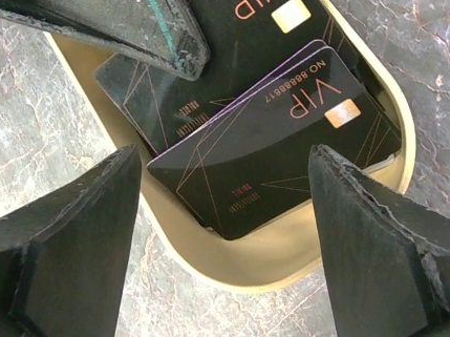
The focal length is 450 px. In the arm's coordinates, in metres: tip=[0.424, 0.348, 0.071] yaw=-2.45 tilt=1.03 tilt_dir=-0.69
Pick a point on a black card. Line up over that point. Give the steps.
Black card: at (232, 170)
Where the gripper would land: (239, 154)
Offset right in the picture ≈ -0.004 m
Offset up in the picture ≈ -0.006 m
Picture right, in the arm's axes = (cos(yaw), sin(yaw)) = (cos(-2.45), sin(-2.45)) = (-0.770, -0.638)
Picture up, in the arm's axes = (-sin(yaw), cos(yaw)) = (0.638, -0.770)
Move = offset right × picture right + offset up × picture up = -0.004 × (-0.770, -0.638) + (-0.006) × (0.638, -0.770) = (-0.001, 0.007) m
Goal = tip + move = (0.424, 0.348) + (-0.001, 0.007) = (0.423, 0.355) m
Length of the move = √((-0.001)² + 0.007²) = 0.007 m
Lined up to begin with (within 0.02 m)? 0.007 < 0.02, so yes
